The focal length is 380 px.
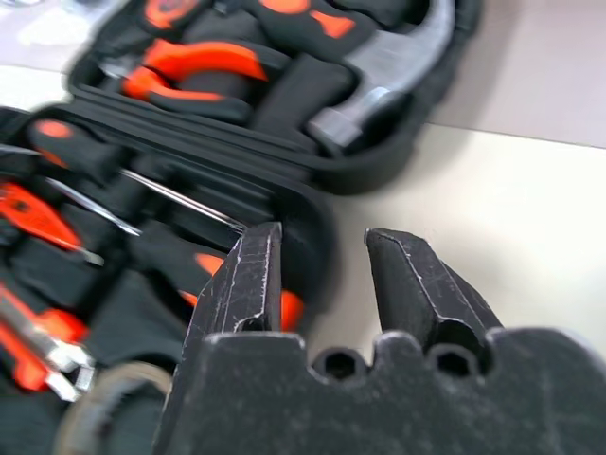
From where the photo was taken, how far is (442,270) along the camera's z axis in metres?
0.08

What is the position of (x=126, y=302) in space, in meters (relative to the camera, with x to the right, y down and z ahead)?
(-0.068, 0.032, 0.148)

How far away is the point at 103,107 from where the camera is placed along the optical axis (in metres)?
0.19

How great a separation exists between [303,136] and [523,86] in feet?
0.37

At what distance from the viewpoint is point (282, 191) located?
140mm

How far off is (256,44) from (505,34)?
0.13m

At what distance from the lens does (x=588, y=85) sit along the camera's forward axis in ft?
0.55

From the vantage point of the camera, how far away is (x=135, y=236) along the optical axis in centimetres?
16.0

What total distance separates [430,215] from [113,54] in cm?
20.4

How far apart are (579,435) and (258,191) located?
120 mm

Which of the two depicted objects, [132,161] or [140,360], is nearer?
[140,360]

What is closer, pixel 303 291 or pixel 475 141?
pixel 303 291

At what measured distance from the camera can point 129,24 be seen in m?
0.23

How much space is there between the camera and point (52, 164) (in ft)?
0.63

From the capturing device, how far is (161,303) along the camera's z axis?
0.14 m

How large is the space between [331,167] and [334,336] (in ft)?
0.22

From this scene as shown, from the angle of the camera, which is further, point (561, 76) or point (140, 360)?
point (561, 76)

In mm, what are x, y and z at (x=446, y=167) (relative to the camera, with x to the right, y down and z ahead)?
(67, -25, 171)

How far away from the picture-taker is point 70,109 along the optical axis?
0.638 ft

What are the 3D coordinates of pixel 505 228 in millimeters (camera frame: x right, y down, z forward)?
(82, 3, 149)
